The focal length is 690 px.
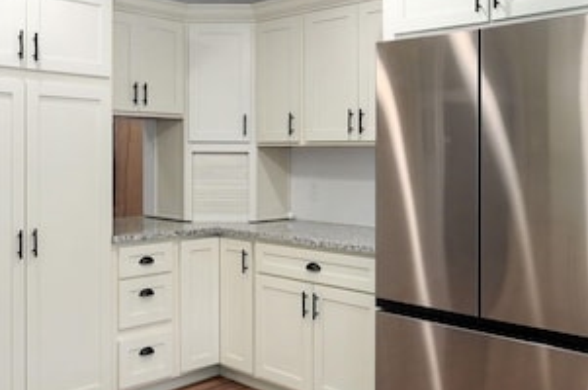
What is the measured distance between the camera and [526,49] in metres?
2.40

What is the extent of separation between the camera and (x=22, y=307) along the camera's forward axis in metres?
3.03

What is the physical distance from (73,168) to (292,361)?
1.46 meters

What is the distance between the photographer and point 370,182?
3992mm

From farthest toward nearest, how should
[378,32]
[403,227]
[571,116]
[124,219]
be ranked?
[124,219]
[378,32]
[403,227]
[571,116]

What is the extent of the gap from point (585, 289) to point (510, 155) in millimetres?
506

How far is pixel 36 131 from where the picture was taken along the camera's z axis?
9.91 ft

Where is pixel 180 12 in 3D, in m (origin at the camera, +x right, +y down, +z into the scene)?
(-0.68, -1.10, 4.04)

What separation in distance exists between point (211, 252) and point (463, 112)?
181cm

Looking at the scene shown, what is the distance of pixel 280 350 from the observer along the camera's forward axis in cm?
360

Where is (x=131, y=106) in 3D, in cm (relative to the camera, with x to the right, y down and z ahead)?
(-92, -50, 383)

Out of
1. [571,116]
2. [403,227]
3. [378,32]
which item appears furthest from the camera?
[378,32]

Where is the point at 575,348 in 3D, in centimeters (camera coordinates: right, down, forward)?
(94, 51, 240)

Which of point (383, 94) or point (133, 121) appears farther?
point (133, 121)

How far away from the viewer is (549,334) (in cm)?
245

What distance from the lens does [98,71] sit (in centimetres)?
325

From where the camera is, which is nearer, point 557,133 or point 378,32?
point 557,133

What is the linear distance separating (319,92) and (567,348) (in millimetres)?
1931

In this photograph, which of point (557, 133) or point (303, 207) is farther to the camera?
point (303, 207)

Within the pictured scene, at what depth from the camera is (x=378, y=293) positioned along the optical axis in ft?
9.50

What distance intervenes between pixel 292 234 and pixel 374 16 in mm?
1206

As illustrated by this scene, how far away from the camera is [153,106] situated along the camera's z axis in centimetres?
393

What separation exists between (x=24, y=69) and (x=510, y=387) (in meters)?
2.36
